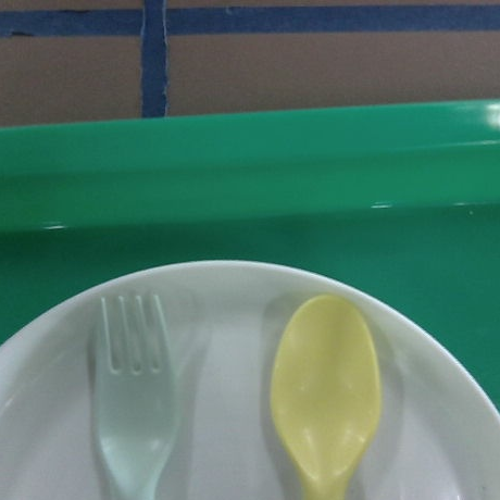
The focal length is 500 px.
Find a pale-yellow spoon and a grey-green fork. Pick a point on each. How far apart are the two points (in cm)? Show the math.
Pale-yellow spoon: at (326, 396), depth: about 15.6 cm
Grey-green fork: at (135, 425), depth: about 15.7 cm
Offset in the image plane: about 6.0 cm
Depth offset = 15.7 - 15.6 = 0.1 cm
Total distance = sqrt(offset in the image plane^2 + depth offset^2) = sqrt(6.0^2 + 0.1^2) = 6.0 cm
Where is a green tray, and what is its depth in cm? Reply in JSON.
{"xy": [252, 174], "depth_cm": 15.3}
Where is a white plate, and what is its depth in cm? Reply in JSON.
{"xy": [221, 436], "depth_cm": 16.2}
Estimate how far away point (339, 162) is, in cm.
15.0
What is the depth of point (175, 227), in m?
0.174
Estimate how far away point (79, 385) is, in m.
0.159
